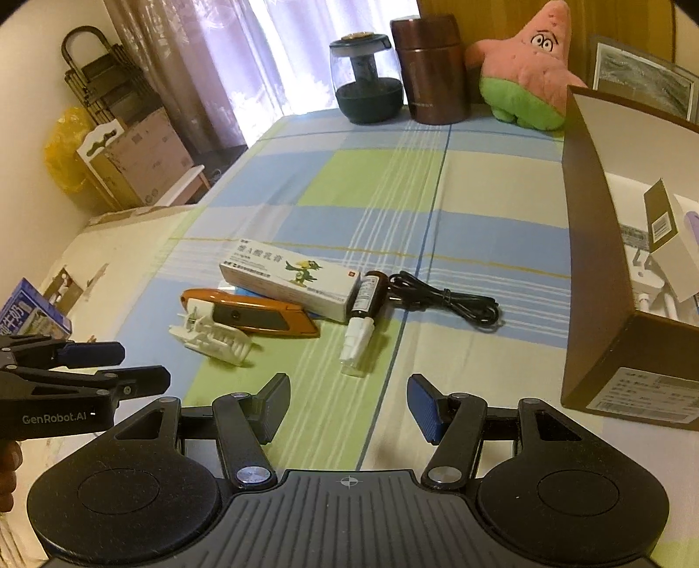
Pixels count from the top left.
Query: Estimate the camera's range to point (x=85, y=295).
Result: Relative to the camera, point (x=85, y=295) sits at a depth of 100 centimeters.
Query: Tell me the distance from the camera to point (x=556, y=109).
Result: By my estimate, point (x=556, y=109) is 35 centimeters from the camera.
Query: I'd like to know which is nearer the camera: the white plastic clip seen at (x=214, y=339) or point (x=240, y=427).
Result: In this photo, of the white plastic clip seen at (x=214, y=339) and point (x=240, y=427), the one closer to the camera is point (x=240, y=427).
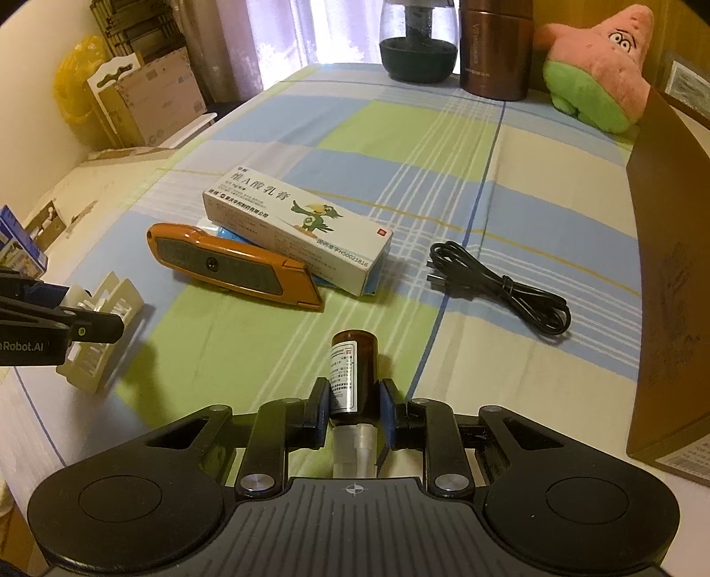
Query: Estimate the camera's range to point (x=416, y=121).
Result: Relative to the camera, point (x=416, y=121) sits at a depth of 34 centimeters.
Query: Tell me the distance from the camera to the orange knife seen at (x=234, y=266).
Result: By my estimate, the orange knife seen at (x=234, y=266) is 20 centimeters from the camera.
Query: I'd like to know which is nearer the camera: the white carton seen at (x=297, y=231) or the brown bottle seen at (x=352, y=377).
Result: In this photo, of the white carton seen at (x=297, y=231) and the brown bottle seen at (x=352, y=377), the one closer to the camera is the brown bottle.
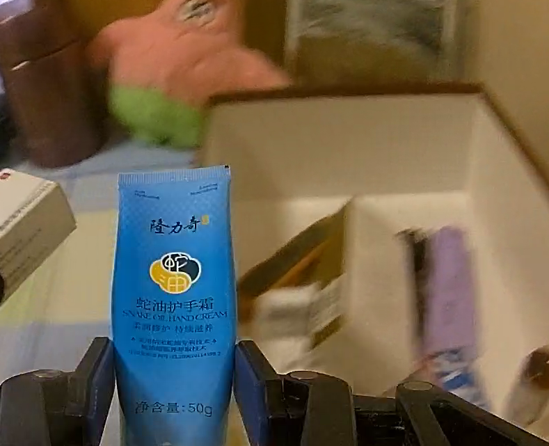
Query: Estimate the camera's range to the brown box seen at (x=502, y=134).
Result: Relative to the camera, the brown box seen at (x=502, y=134) sits at a depth of 39 centimeters.
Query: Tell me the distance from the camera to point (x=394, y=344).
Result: By my estimate, point (x=394, y=344) is 30 centimeters from the camera.
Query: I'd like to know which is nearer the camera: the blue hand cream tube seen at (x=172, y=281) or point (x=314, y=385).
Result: In this photo, of the blue hand cream tube seen at (x=172, y=281) and point (x=314, y=385), the one closer to the camera is point (x=314, y=385).
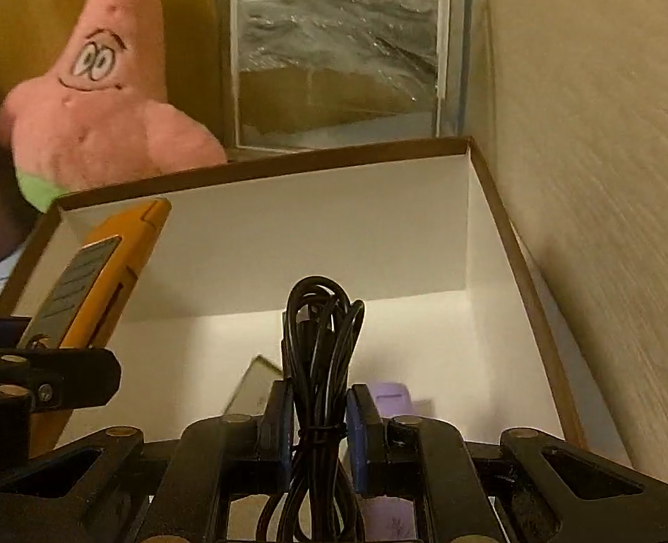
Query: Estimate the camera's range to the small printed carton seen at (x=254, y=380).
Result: Relative to the camera, the small printed carton seen at (x=254, y=380) sits at a depth of 25 centimeters.
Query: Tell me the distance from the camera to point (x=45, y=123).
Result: By my estimate, point (x=45, y=123) is 36 centimeters from the camera.
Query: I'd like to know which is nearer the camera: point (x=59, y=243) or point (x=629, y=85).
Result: In this photo, of point (x=59, y=243) and point (x=629, y=85), the one closer to the camera is point (x=629, y=85).
